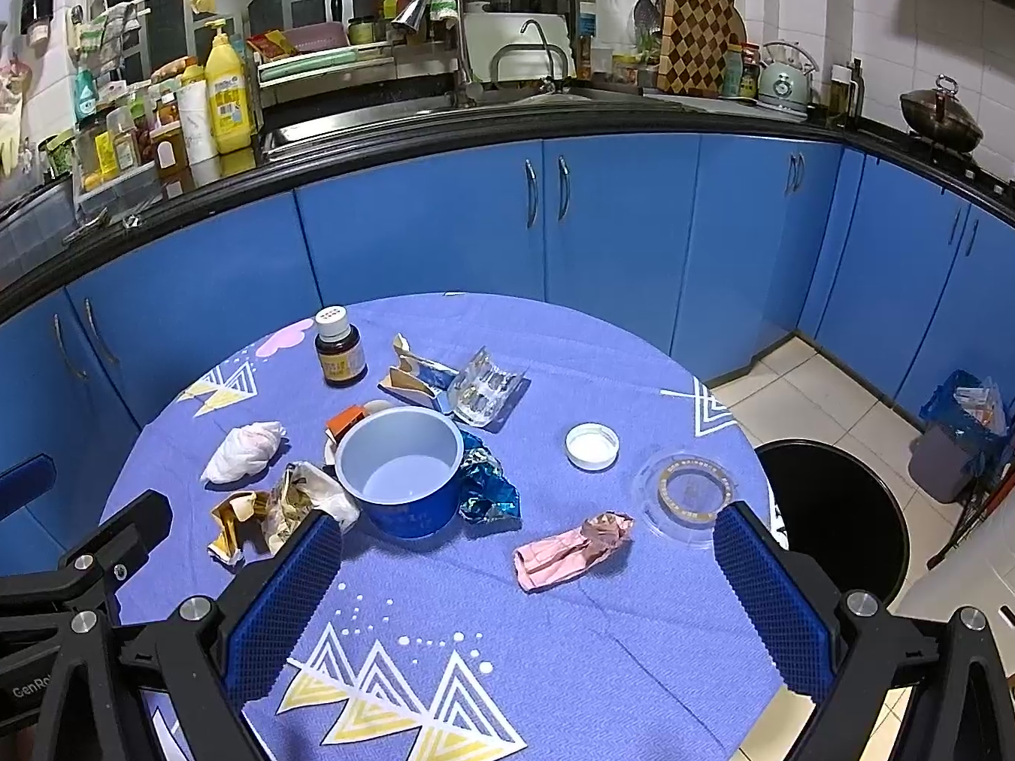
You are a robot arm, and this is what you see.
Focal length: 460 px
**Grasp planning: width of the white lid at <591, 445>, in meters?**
0.042 meters, roughly.

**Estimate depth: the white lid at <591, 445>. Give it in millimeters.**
Roughly 354 millimeters.

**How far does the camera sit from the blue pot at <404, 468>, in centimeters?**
The blue pot at <404, 468> sits about 33.0 centimeters away.

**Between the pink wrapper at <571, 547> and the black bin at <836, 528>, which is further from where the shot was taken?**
The black bin, by depth.

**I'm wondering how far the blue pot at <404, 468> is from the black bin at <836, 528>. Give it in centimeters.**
I'd say 48.9 centimeters.

